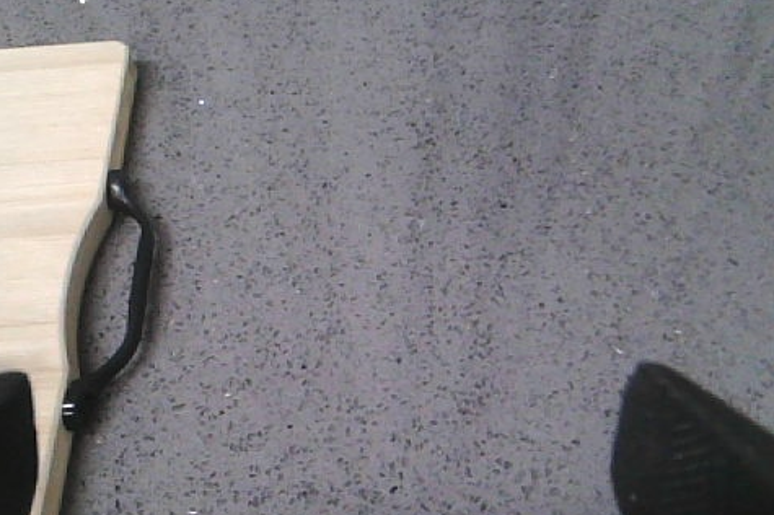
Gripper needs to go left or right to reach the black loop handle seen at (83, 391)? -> The black loop handle seen at (83, 391)? left.
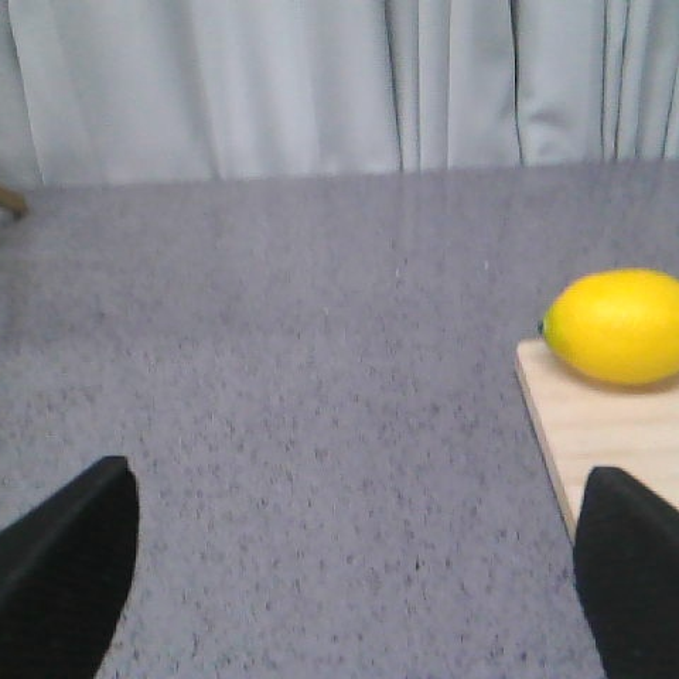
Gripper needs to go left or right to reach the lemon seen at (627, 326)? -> The lemon seen at (627, 326)? right.
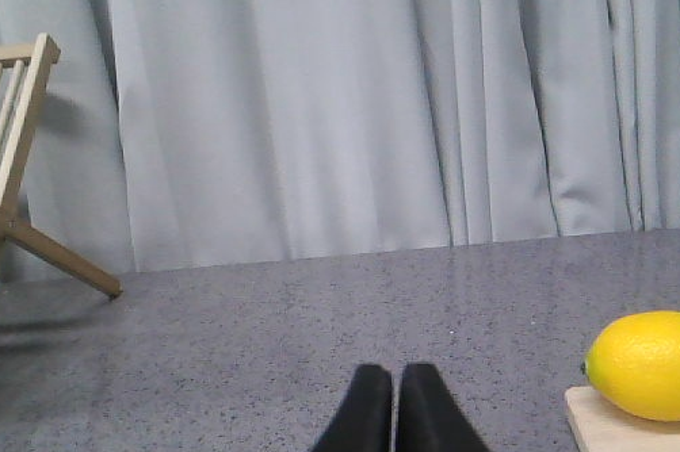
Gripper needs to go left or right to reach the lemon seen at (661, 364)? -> The lemon seen at (661, 364)? right.
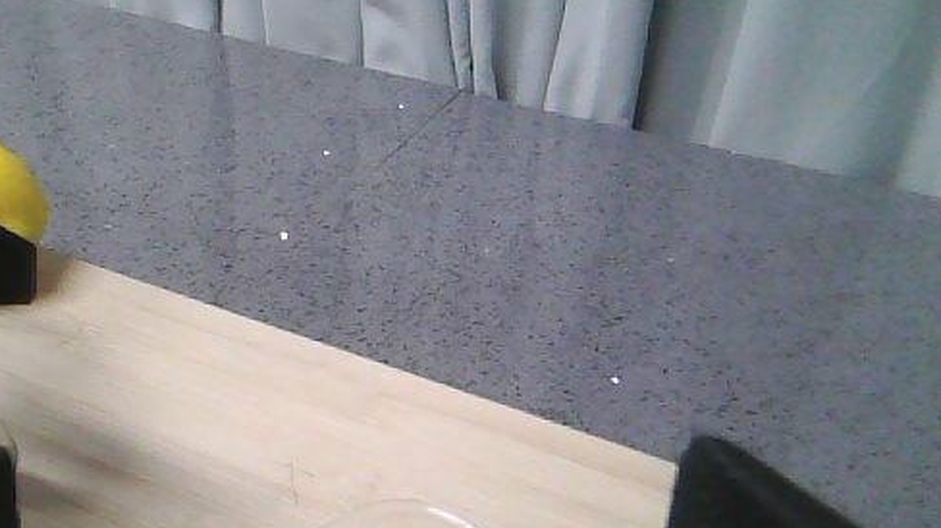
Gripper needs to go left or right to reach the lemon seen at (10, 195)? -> The lemon seen at (10, 195)? left.
